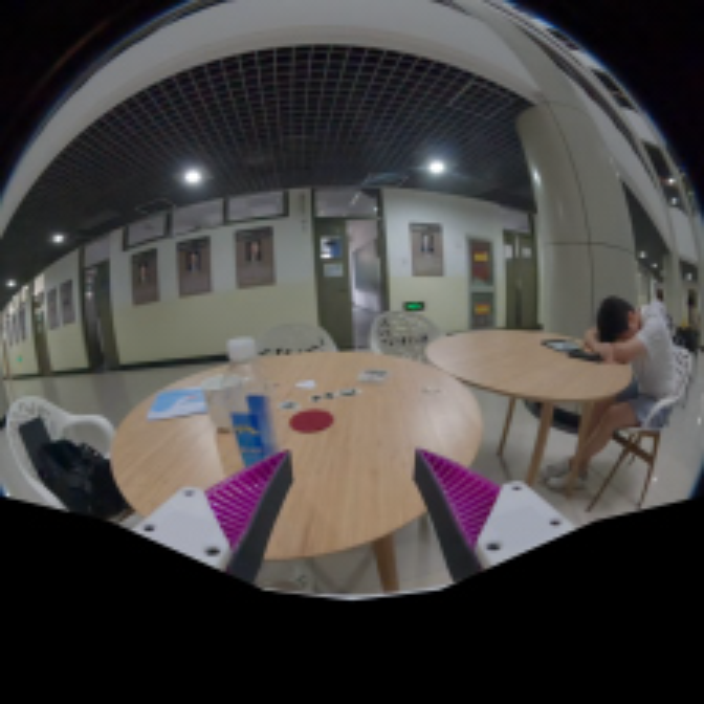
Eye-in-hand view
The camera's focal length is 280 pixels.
In this picture, how far from the camera is the round wooden table near x=347, y=473, in inches? Leave out the unit.
14.8

Could you figure out which of the spot at x=473, y=422 and the spot at x=309, y=507 is farther away?
spot at x=473, y=422

Under 9 inches from the camera, the spot at x=344, y=457?
no

When you look at this photo, can you tell me which of the two, the spot at x=136, y=482 or the spot at x=378, y=419, is positioned farther away from the camera that took it?
spot at x=378, y=419

What's the distance from my viewpoint to the spot at x=353, y=507, in inches? Leave out the unit.
11.9

Depth to the spot at x=347, y=510, please. I need it in inches. Leave out the unit.
11.8

